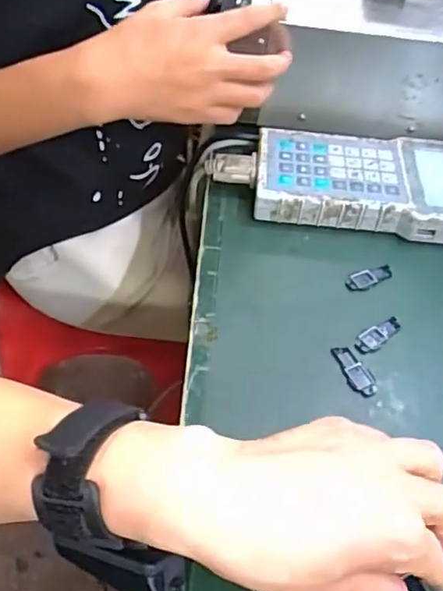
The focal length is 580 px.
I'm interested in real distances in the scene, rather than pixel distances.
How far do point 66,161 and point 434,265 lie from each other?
1.230 feet

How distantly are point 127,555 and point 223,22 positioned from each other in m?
0.36

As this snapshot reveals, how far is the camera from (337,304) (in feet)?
1.43

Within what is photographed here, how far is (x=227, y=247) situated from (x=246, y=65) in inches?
5.44

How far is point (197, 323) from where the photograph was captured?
408 millimetres

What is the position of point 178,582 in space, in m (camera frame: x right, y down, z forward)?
(-0.021, 0.137, 0.284)

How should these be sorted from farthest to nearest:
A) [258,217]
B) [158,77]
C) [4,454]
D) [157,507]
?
1. [258,217]
2. [158,77]
3. [4,454]
4. [157,507]

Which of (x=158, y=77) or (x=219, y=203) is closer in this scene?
(x=158, y=77)

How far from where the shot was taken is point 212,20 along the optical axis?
1.400ft

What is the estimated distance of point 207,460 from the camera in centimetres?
26.0

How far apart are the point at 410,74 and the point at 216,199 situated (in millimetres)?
193

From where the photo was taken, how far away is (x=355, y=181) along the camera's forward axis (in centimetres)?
47.5

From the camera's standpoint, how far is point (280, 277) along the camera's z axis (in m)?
0.45

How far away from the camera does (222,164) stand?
48.5cm

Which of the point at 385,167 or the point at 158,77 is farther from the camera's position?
the point at 385,167

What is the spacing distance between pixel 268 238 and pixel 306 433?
22.2 centimetres

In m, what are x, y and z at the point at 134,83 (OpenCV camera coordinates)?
(-0.063, -0.154, 0.423)

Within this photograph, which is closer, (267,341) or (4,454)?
(4,454)

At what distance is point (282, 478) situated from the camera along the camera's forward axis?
0.25 meters

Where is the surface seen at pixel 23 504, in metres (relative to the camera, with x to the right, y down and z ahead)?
(-0.090, 0.095, 0.274)

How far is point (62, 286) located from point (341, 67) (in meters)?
0.38

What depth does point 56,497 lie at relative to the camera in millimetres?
257

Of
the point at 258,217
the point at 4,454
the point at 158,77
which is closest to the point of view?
the point at 4,454
